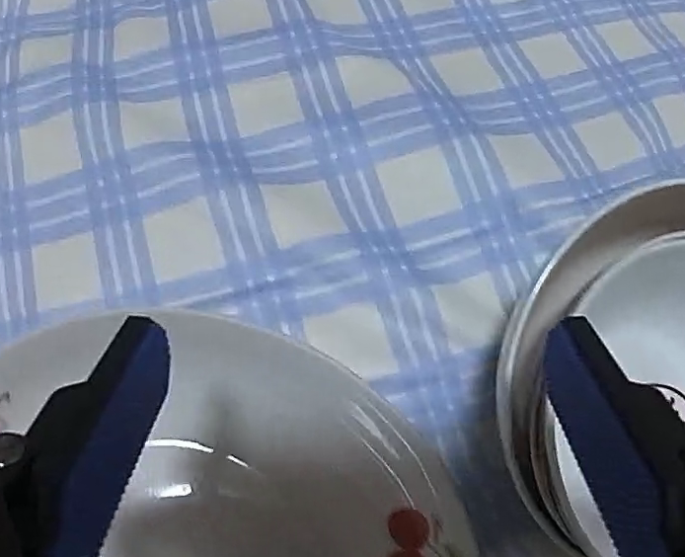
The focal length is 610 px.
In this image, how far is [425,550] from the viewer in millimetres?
180

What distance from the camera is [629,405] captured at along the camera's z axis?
83 millimetres

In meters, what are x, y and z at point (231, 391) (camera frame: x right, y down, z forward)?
(-0.035, 0.037, 0.192)

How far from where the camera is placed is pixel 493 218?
0.787 ft

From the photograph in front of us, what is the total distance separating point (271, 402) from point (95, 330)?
0.198 ft

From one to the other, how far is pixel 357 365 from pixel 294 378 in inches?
1.44

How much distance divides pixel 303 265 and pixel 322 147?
5.3 cm

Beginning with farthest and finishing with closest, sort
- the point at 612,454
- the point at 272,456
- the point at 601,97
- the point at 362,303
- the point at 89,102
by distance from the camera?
the point at 601,97 > the point at 89,102 > the point at 362,303 > the point at 272,456 > the point at 612,454

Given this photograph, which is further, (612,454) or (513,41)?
(513,41)

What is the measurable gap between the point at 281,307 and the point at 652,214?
13.4 centimetres

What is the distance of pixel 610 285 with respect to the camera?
0.569 ft

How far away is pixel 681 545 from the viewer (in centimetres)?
6.2

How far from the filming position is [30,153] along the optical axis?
23.9 centimetres

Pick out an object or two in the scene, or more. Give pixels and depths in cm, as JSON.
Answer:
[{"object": "blue checked sheet", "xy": [267, 75], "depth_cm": 26.1}]

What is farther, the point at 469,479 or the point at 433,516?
the point at 469,479

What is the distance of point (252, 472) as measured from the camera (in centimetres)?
19.6

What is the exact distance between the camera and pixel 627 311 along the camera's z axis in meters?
0.188

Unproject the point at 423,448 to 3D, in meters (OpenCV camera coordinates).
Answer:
(0.025, 0.053, 0.183)
